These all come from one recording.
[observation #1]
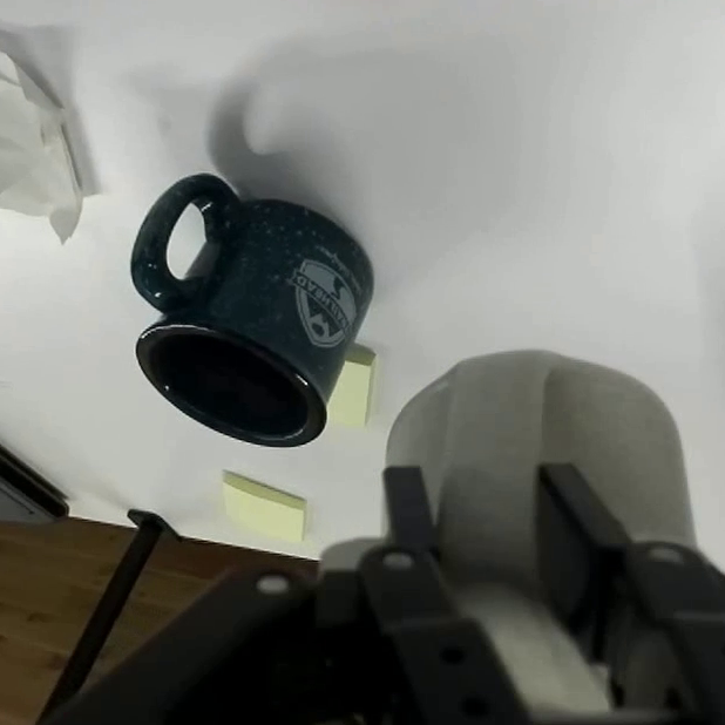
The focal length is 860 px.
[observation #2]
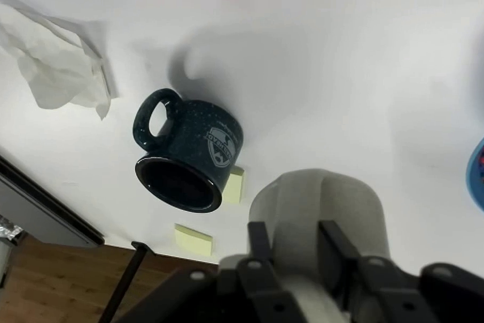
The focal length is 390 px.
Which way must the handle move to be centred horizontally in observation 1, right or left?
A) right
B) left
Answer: A) right
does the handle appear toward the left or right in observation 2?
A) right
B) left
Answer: B) left
